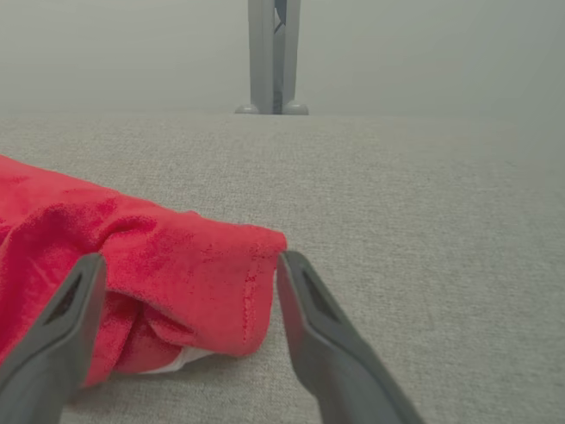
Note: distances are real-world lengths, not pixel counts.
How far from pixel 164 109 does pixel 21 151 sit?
1.263ft

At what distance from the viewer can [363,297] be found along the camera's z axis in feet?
0.700

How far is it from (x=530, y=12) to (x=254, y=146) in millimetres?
458

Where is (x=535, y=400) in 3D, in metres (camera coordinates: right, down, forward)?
(0.096, 0.073, 0.182)

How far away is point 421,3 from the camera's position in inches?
23.30

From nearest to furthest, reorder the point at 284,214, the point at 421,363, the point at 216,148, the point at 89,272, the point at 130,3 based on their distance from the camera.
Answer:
the point at 89,272 → the point at 421,363 → the point at 284,214 → the point at 216,148 → the point at 130,3

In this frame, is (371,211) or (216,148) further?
(216,148)

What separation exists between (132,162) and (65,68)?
458 mm

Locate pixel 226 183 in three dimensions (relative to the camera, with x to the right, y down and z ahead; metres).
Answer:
(-0.038, -0.019, 0.284)

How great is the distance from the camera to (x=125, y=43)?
0.616 meters

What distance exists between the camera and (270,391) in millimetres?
172

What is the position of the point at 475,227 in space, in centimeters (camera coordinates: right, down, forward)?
(10.4, 0.9, 26.2)

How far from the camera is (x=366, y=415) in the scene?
69 millimetres

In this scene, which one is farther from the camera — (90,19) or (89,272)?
(90,19)

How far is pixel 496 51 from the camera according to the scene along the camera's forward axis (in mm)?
625

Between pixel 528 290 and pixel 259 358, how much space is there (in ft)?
0.438

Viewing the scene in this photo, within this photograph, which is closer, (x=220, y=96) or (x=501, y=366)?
(x=501, y=366)

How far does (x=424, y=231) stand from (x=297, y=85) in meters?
0.467

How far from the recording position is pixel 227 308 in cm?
15.5

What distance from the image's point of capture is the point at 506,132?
14.16 inches

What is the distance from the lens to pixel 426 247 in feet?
0.804

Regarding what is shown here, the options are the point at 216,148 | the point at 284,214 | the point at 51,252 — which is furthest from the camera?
the point at 216,148

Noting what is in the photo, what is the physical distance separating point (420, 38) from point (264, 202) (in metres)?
0.455
